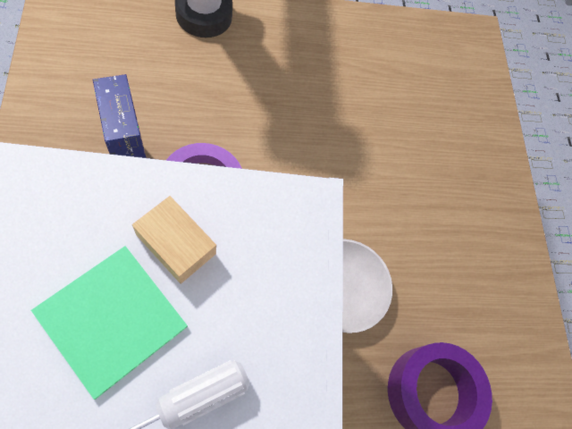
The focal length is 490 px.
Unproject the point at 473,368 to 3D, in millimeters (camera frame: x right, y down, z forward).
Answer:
(228, 188, 602)

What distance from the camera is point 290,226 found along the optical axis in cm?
35.9

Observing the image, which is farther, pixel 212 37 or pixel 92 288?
pixel 212 37

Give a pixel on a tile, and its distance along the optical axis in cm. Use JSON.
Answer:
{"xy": [109, 321], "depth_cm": 31.1}

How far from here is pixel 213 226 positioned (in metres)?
0.350

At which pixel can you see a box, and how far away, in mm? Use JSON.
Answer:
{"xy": [118, 116], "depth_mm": 525}

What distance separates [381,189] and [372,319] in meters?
0.199

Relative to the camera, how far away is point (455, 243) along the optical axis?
0.714 metres

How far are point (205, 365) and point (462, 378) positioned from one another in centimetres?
42.4

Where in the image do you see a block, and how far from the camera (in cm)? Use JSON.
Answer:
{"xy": [174, 239], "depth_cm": 32.0}

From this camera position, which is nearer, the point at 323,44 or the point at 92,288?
the point at 92,288

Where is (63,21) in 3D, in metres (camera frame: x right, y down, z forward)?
(-0.340, -0.295, 0.752)

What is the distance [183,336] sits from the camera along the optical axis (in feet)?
1.049

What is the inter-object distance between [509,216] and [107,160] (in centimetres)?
60.8

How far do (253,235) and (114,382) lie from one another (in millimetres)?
129

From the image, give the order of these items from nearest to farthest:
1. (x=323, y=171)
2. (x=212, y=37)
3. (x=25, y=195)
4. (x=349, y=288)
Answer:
1. (x=25, y=195)
2. (x=349, y=288)
3. (x=323, y=171)
4. (x=212, y=37)

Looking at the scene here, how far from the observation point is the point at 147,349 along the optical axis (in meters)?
0.309

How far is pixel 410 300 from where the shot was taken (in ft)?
2.207

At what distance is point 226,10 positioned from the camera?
0.763m

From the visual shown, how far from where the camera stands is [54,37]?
0.739 meters
